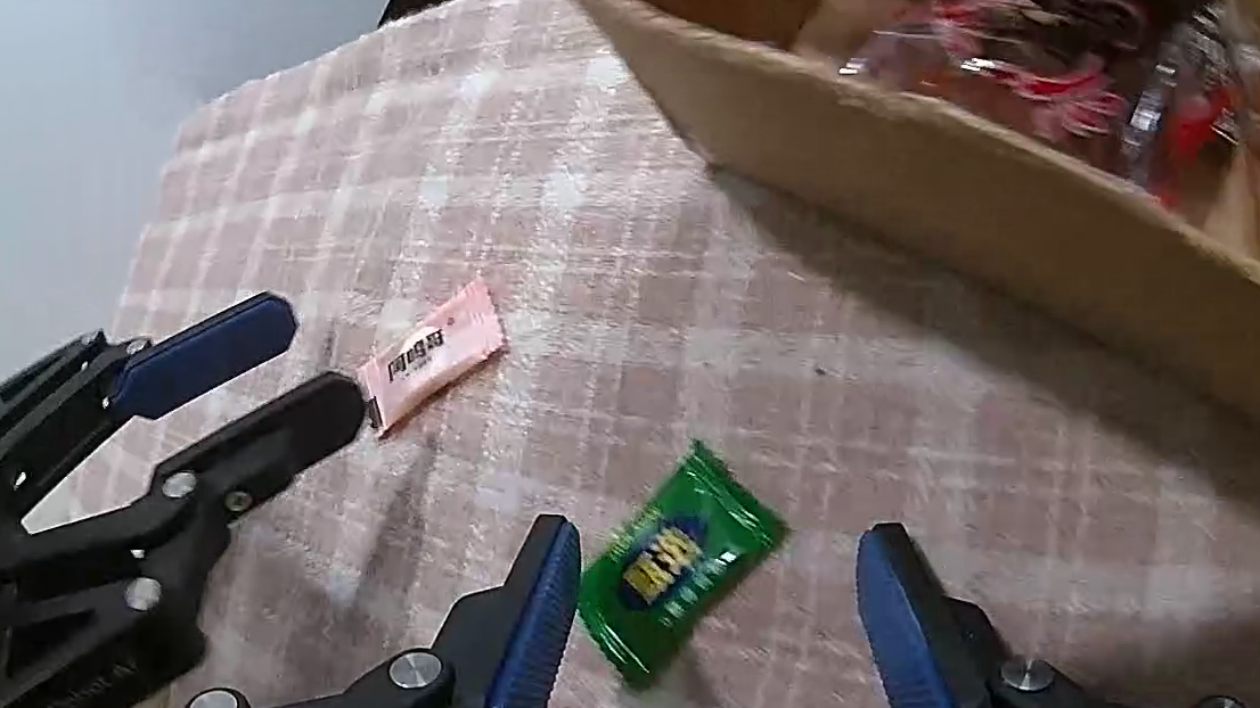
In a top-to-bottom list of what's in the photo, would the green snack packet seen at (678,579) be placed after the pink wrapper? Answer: Yes.
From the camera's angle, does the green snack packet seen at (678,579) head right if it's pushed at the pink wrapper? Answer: No.
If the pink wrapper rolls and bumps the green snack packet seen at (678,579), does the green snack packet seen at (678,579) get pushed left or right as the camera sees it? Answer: Right.
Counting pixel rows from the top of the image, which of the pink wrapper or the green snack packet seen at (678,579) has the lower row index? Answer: The pink wrapper.
